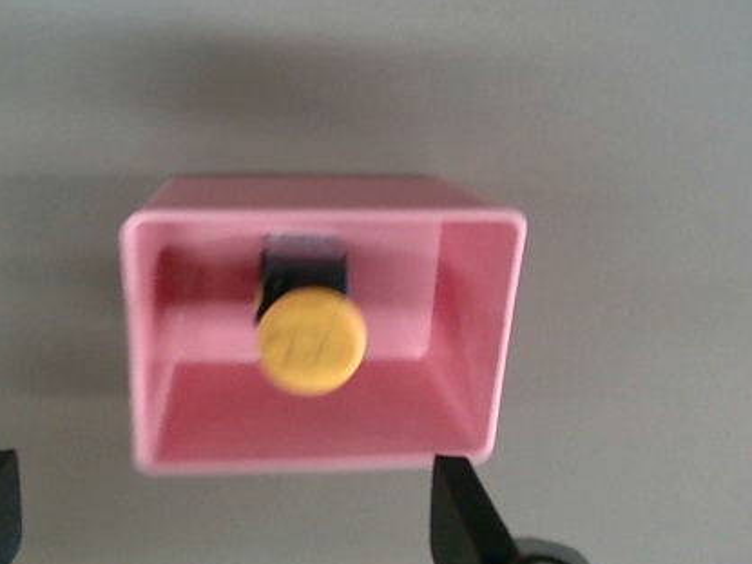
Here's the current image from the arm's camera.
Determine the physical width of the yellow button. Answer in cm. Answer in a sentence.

Side to side, the width of the yellow button is about 3.8 centimetres.

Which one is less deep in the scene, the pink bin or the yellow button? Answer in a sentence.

Between the pink bin and the yellow button, the one more in the foreground is the yellow button.

